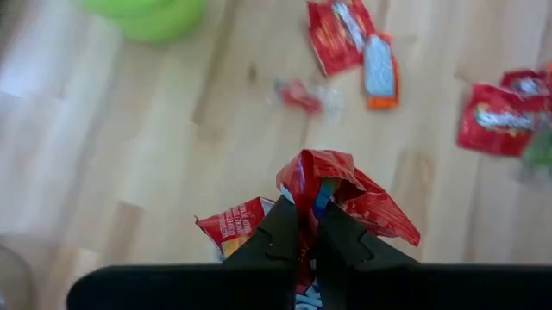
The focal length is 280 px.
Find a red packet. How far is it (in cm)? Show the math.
Pixel: (336, 42)
Endpoints: (311, 39), (368, 35)
Apparent size = sqrt((368 - 311)^2 + (39 - 35)^2) = 57 px
Actual size: about 6.3 cm
Depth = focal length * actual size / apparent size = 280 * 6.3 / 57 = 30.9 cm
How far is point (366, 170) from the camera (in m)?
0.291
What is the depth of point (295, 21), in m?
0.308
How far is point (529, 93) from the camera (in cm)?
29.1
